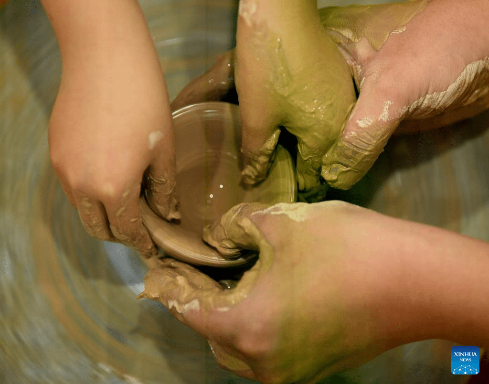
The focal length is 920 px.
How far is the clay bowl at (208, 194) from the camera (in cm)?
59.8
